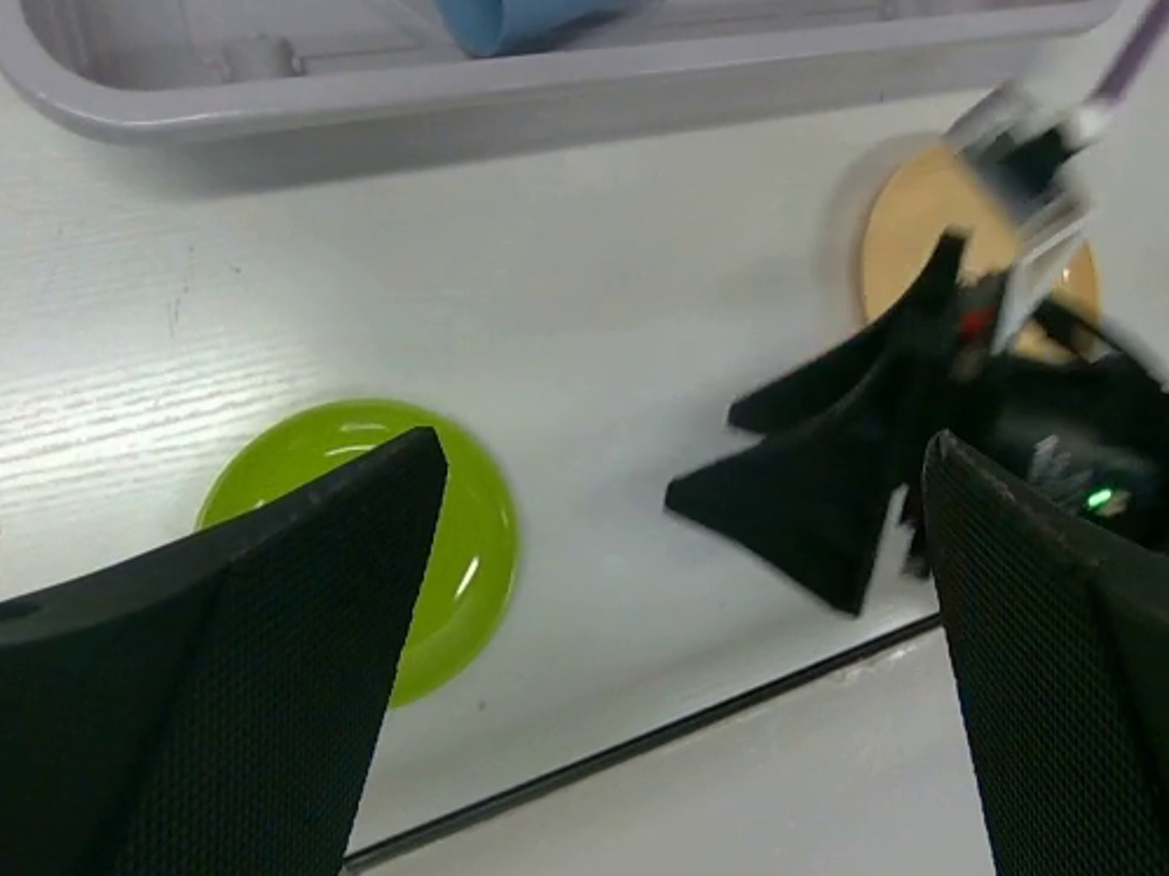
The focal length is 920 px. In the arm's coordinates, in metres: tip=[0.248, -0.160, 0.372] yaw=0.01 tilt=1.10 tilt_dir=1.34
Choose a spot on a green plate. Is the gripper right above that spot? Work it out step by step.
Green plate: pixel (472, 539)
Spot straight below the gripper: (405, 476)
Offset right in the image ≈ 0.035 m
Offset up in the image ≈ -0.031 m
Image right, in the arm's axes = (cos(yaw), sin(yaw)) = (cos(0.01), sin(0.01)) = (1.000, 0.010)
Image up, in the arm's axes = (-sin(yaw), cos(yaw)) = (-0.010, 1.000)
Move = offset right × image right + offset up × image up = 0.035 × (1.000, 0.010) + (-0.031) × (-0.010, 1.000) = (0.035, -0.031) m
Goal = tip + move = (0.248, -0.160) + (0.035, -0.031) = (0.283, -0.191) m
Length of the move = √(0.035² + (-0.031)²) = 0.047 m
Lined up (within 0.02 m)? 0.047 ≥ 0.02, so no
